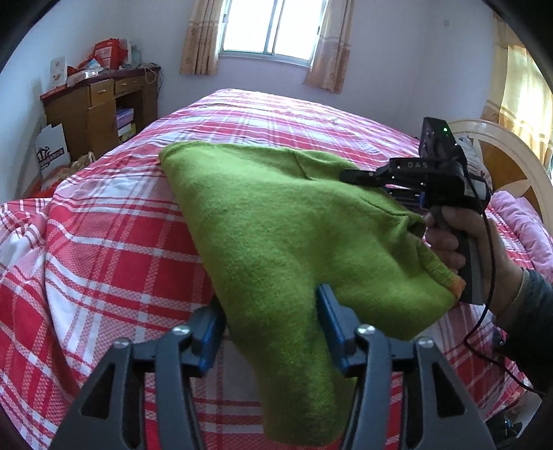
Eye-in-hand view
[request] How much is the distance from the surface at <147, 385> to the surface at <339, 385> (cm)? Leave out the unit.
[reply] 11.2
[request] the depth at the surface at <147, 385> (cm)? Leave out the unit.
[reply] 9.0
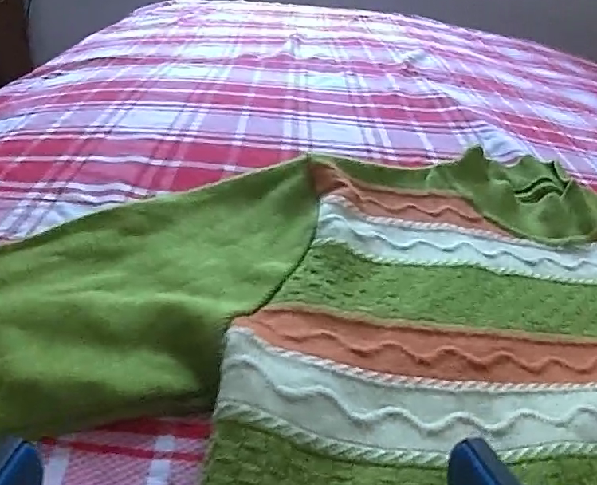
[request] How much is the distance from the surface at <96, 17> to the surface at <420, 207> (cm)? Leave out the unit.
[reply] 206.1
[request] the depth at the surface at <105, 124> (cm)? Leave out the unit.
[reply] 38.4
